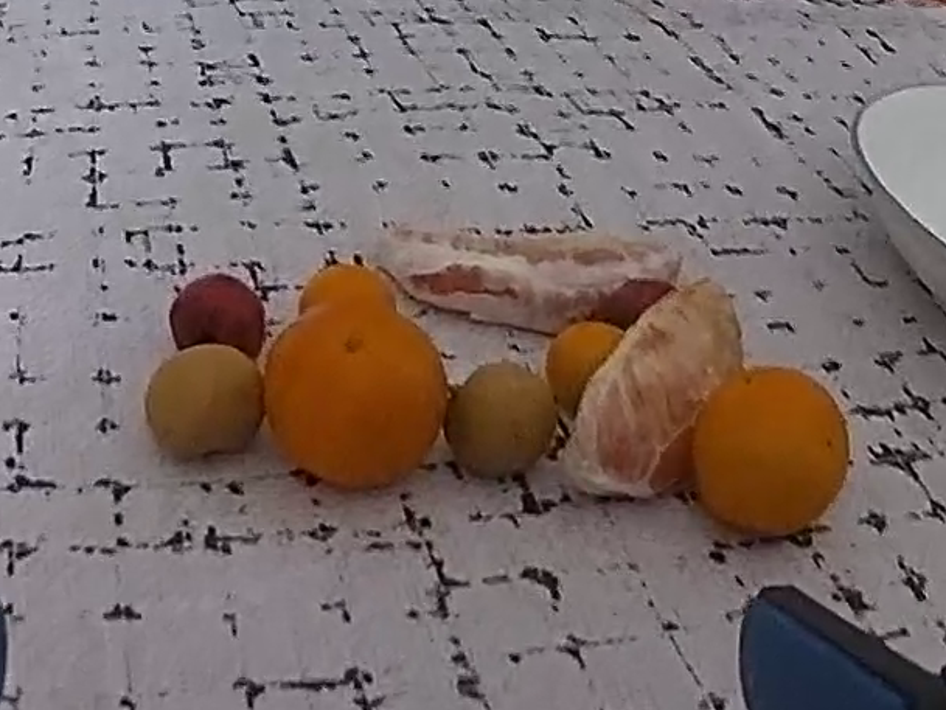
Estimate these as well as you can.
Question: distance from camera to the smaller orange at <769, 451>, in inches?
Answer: Close to 9.4in.

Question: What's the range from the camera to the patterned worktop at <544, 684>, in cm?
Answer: 21.4cm.

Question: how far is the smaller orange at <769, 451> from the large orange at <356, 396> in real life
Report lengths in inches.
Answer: Roughly 3.5in in a straight line.

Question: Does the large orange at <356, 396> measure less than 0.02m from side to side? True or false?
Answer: false

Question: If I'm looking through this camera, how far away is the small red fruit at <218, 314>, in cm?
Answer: Depth: 28.1cm.

